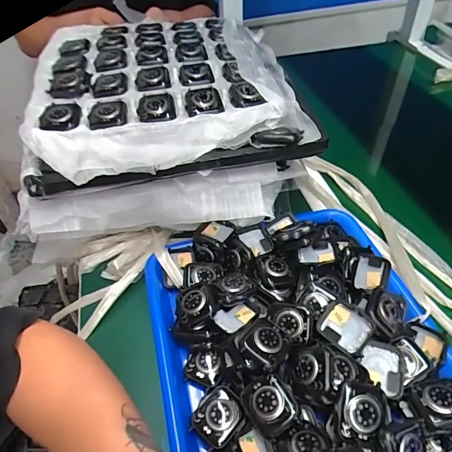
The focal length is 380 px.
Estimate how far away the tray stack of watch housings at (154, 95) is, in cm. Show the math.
Edge pixels: (20, 179), (326, 137)
Actual size ~ 40.7 cm
Size in pixels = sqrt((326 - 20)**2 + (179 - 137)**2) = 309 px
Depth = focal length * actual size / size in pixels = 380 * 40.7 / 309 = 50.1 cm
